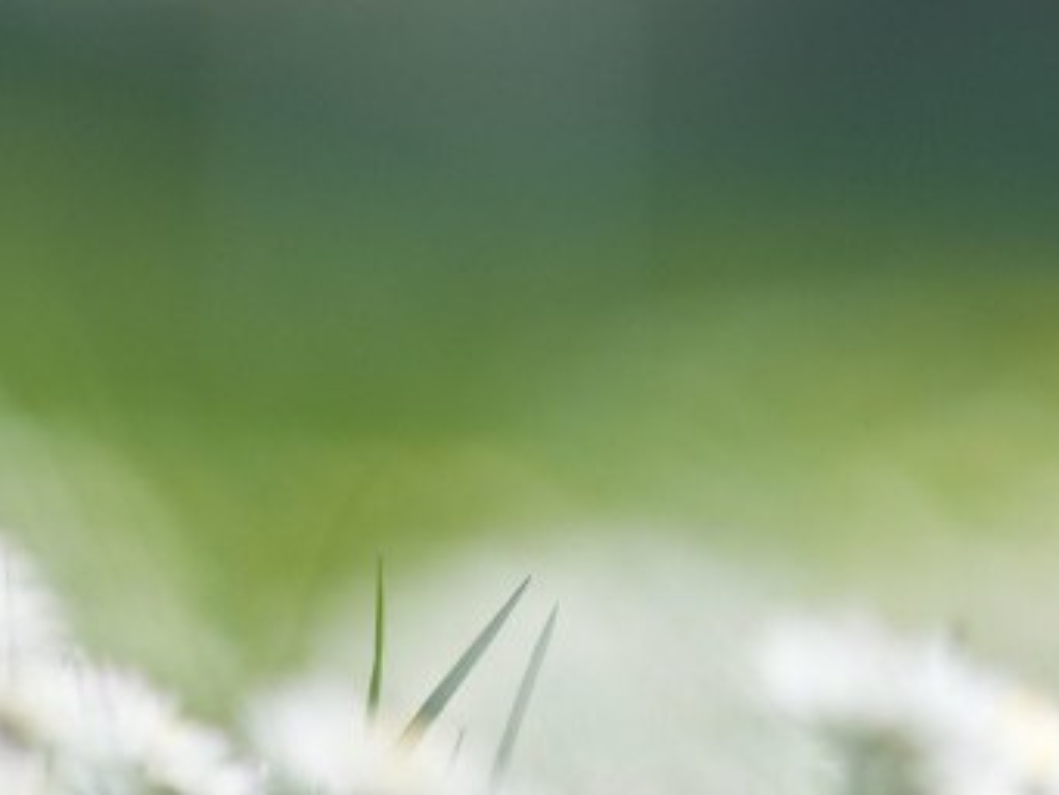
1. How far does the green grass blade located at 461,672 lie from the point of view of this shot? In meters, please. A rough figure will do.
around 0.38m
